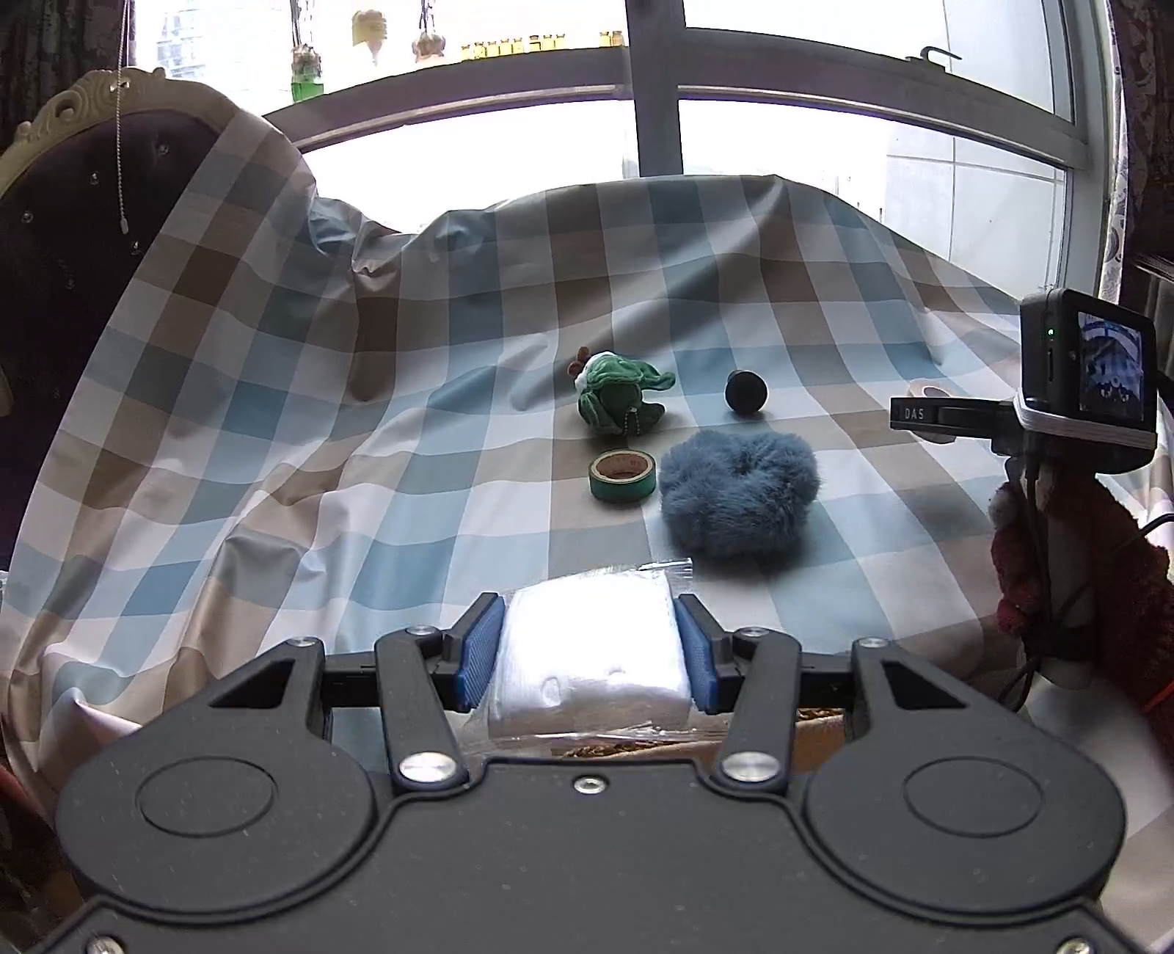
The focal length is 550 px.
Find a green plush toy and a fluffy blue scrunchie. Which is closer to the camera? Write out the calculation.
Green plush toy: pixel (609, 382), depth ≈ 43.4 cm
Fluffy blue scrunchie: pixel (735, 494), depth ≈ 30.8 cm
Comparison: 30.8 < 43.4
Closer to the camera: fluffy blue scrunchie
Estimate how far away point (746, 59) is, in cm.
66.4
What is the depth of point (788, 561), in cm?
31.2
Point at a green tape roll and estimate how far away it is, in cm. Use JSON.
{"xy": [617, 475], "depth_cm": 40.3}
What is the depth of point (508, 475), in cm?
42.3
